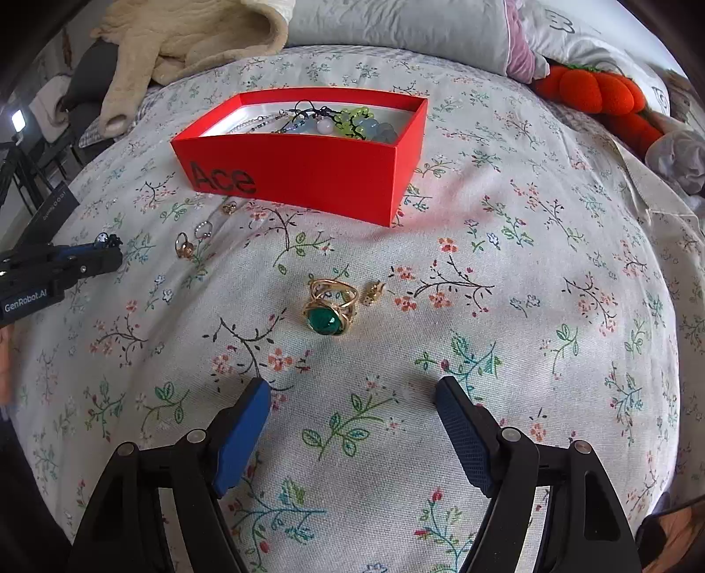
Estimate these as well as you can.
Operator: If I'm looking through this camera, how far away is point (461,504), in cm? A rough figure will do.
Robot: The depth is 9 centimeters.
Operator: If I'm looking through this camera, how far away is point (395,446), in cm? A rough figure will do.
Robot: The depth is 10 centimeters.
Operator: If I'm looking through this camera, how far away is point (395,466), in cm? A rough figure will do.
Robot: The depth is 10 centimeters.
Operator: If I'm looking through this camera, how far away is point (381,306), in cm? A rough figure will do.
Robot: The depth is 14 centimeters.
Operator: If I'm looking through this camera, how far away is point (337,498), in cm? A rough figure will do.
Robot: The depth is 9 centimeters.
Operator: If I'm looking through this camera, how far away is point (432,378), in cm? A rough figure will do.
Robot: The depth is 12 centimeters.
